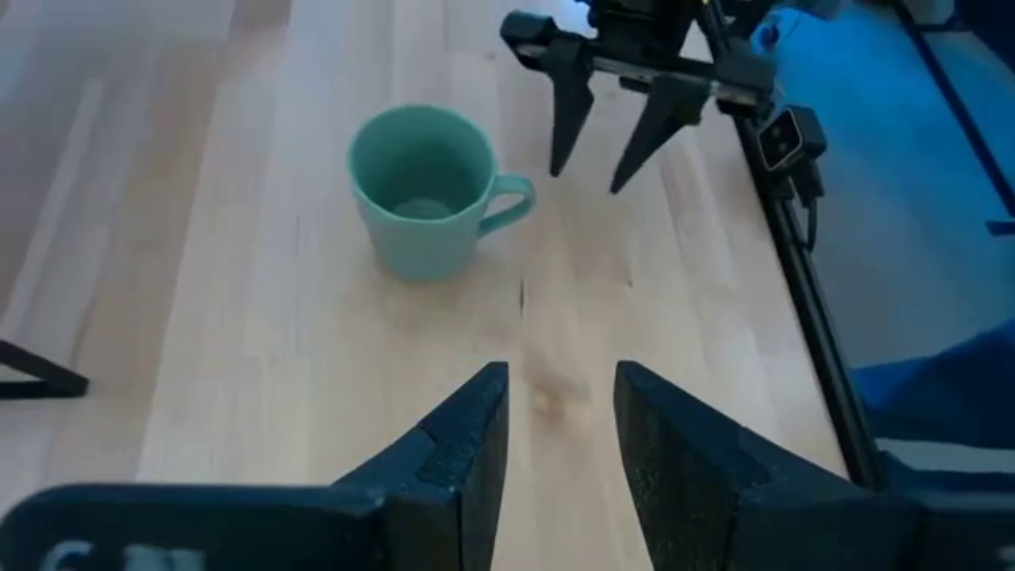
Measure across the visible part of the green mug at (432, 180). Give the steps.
Physical span ≈ 9.4 cm
Endpoints: (370, 233), (484, 136)
Apparent span = sqrt((484 - 370)^2 + (233 - 136)^2) = 150 px
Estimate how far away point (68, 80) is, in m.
0.394
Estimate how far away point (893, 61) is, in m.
2.025
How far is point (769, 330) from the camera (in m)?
0.412
